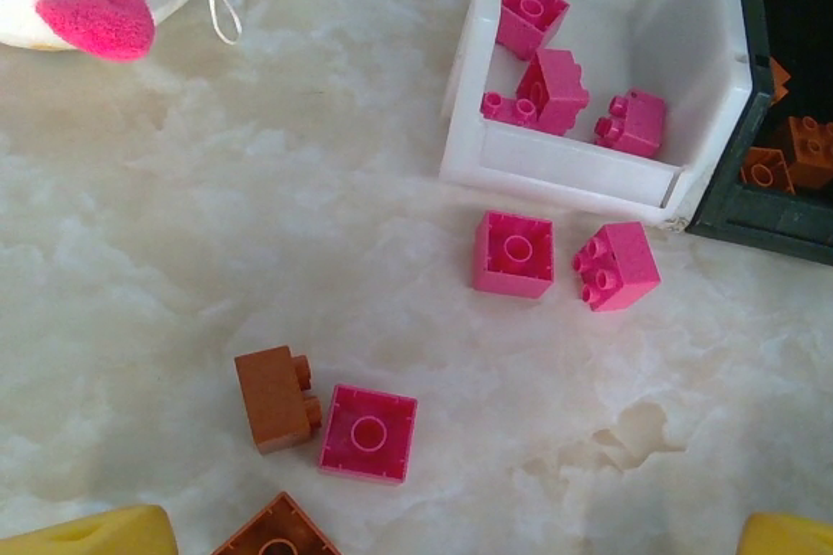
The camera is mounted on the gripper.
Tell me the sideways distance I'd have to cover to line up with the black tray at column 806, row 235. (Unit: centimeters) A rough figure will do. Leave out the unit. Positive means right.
+17
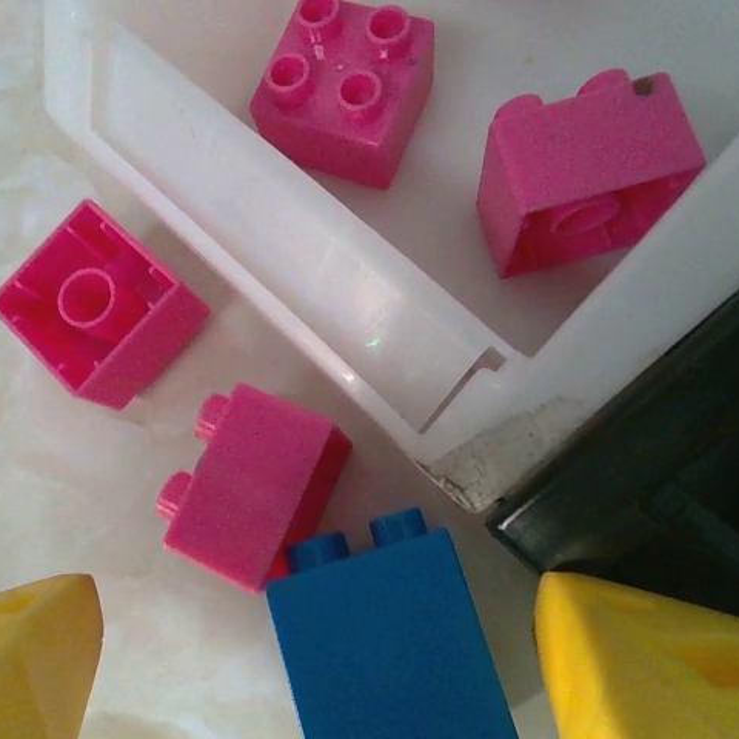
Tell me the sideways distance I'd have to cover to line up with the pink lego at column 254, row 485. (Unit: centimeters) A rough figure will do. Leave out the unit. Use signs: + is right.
-1
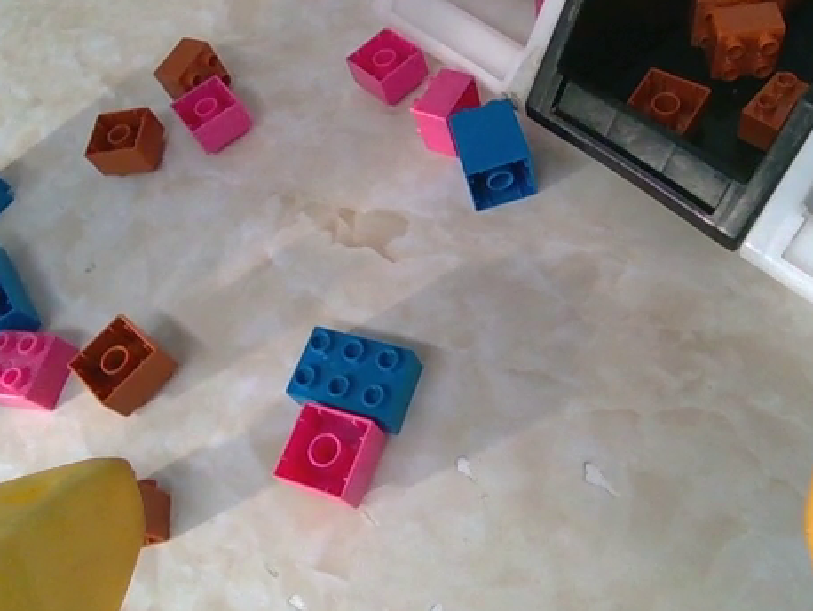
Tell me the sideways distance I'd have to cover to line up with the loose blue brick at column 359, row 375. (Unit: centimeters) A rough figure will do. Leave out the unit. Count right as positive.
-5
